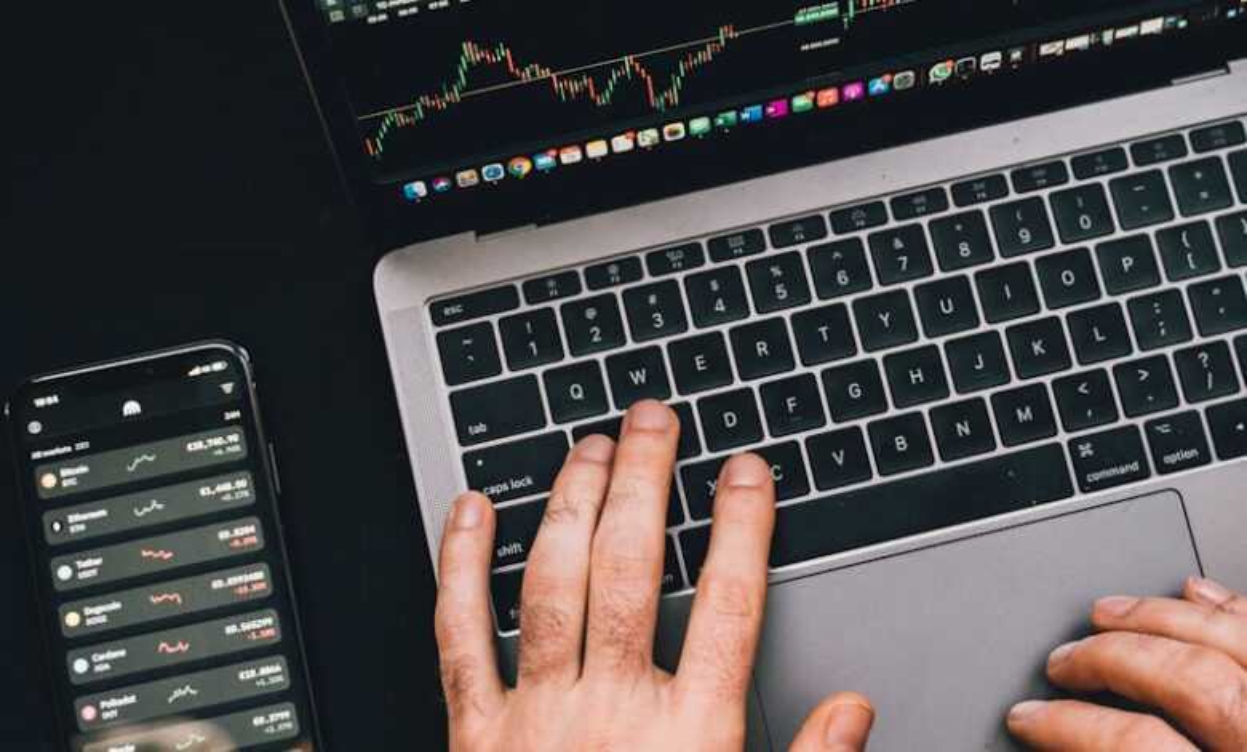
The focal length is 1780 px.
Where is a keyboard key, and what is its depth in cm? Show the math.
Location: (918, 504)
Opposite edges: (774, 540), (1065, 469)
Apparent span = sqrt((1065 - 774)**2 + (540 - 469)**2) = 300 px
True span ~ 8.8 cm
Distance from the camera = focal length * true span / apparent span = 1780 * 8.8 / 300 = 52.2 cm
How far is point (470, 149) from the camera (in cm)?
51.9
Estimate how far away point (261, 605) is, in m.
0.536
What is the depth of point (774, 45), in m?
0.511
